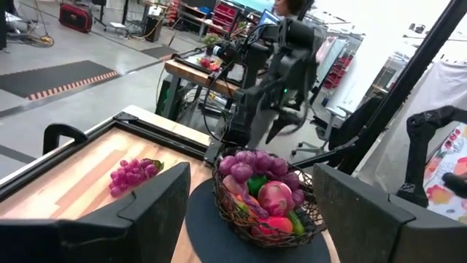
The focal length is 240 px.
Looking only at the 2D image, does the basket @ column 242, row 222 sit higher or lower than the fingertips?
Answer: In the 2D image, the basket @ column 242, row 222 appears lower than the fingertips.
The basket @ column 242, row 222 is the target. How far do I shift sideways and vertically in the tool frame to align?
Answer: You'd move 0.5 centimeters right and 29.9 centimeters down.
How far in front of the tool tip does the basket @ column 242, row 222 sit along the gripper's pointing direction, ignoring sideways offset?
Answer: I'd say 31.7 centimeters.
